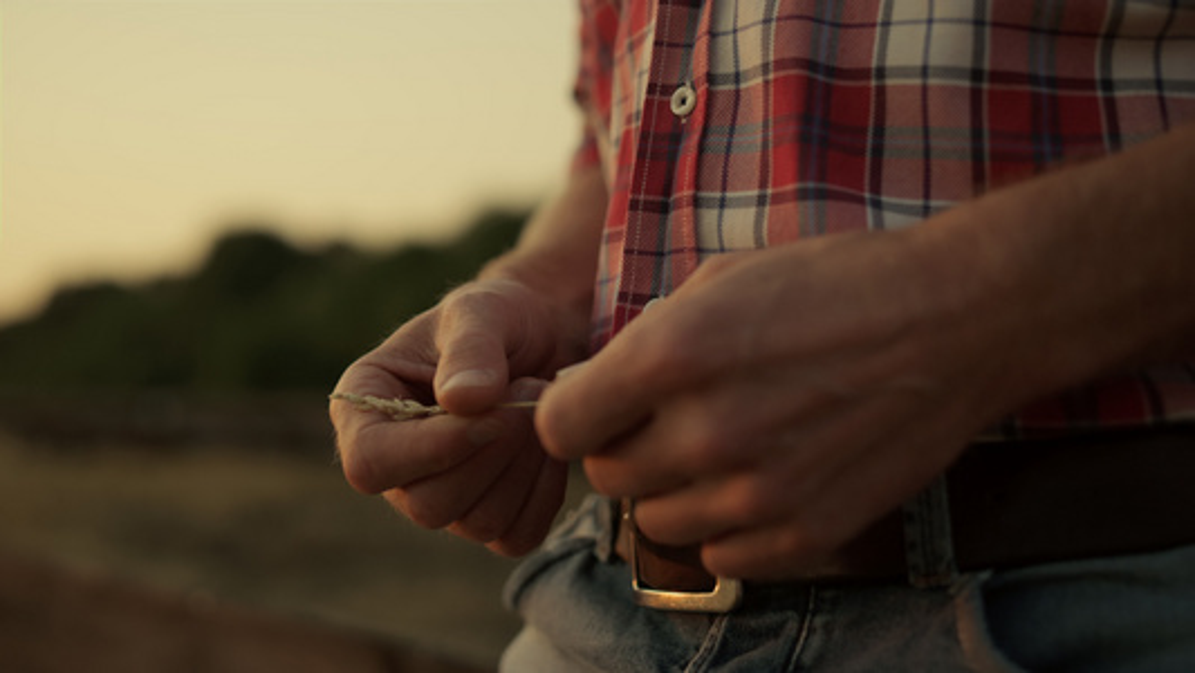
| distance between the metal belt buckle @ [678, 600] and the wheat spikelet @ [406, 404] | 14.2cm |
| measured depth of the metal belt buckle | 60.1cm |
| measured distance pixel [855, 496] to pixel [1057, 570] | 11.4cm |
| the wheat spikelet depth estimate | 62.2cm |
